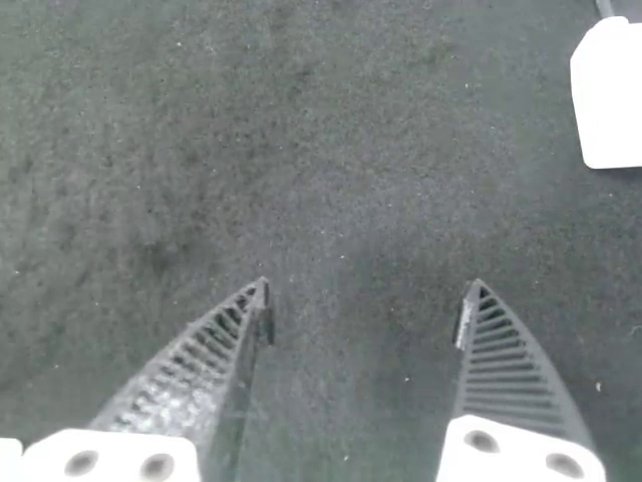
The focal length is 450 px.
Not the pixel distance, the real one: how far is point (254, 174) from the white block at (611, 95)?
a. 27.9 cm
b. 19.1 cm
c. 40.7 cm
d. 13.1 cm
d
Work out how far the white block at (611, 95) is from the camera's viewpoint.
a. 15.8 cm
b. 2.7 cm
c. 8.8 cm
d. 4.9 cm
a
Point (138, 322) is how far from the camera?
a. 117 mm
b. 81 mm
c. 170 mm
c
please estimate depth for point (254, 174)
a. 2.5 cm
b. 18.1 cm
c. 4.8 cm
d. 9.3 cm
b
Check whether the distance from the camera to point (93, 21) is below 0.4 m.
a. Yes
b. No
a
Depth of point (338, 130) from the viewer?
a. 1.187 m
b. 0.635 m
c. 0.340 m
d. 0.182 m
d
